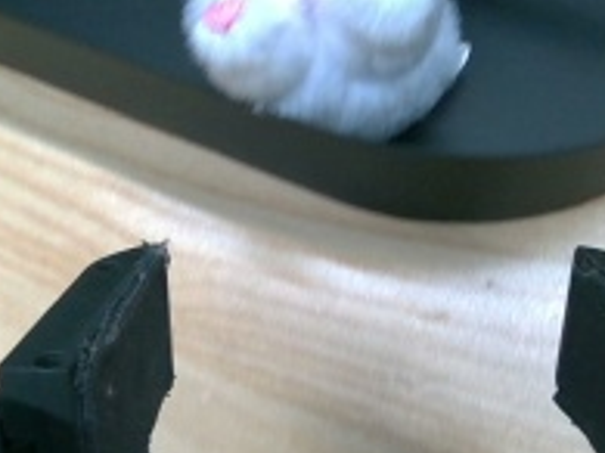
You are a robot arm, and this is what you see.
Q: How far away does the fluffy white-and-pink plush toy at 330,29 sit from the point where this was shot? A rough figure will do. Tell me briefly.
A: Its depth is about 0.13 m.
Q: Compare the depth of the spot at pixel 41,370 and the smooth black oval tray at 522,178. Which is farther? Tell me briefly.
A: The smooth black oval tray at 522,178 lies farther out.
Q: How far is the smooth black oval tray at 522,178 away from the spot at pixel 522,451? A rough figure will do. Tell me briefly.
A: About 0.05 m.
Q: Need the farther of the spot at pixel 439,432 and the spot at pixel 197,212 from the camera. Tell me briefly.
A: The spot at pixel 197,212 is the farther one.
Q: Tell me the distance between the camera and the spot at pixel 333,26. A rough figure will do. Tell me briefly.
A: Depth: 0.13 m.
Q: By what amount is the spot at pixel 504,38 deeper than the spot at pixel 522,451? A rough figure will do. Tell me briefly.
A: I'd say 0.04 m.
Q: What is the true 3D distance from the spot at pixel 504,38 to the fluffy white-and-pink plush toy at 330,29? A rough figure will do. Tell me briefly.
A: Around 0.06 m.
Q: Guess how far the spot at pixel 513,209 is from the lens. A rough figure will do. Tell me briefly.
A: Maybe 0.15 m.
